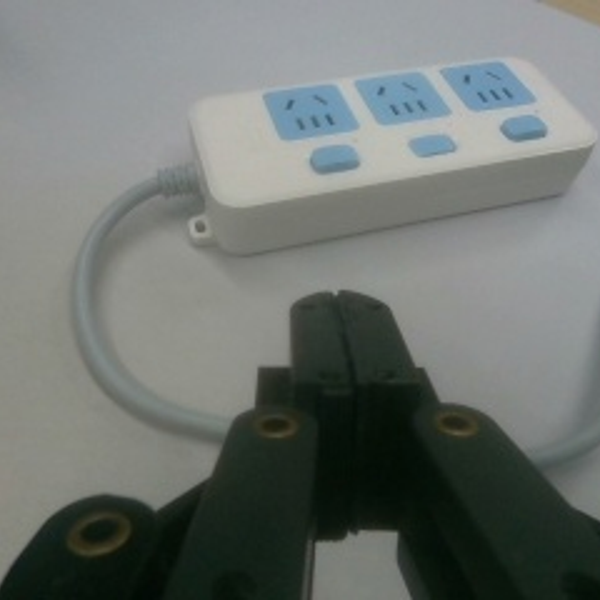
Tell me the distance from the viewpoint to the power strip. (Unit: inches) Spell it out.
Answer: eight inches
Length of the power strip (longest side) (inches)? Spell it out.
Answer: seven inches
